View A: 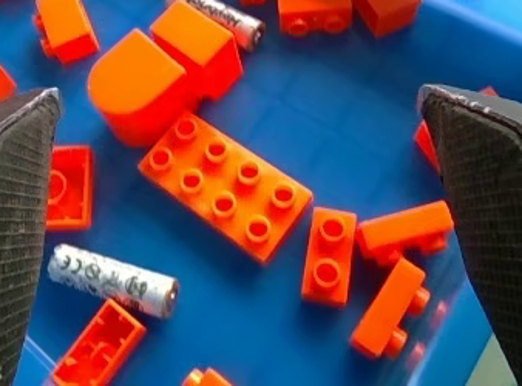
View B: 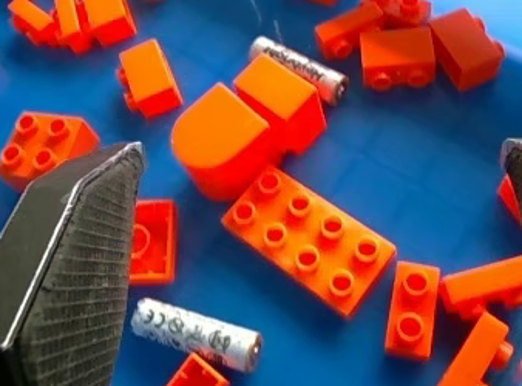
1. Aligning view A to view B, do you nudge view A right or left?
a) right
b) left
a) right
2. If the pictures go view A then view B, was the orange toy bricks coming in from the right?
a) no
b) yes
a) no
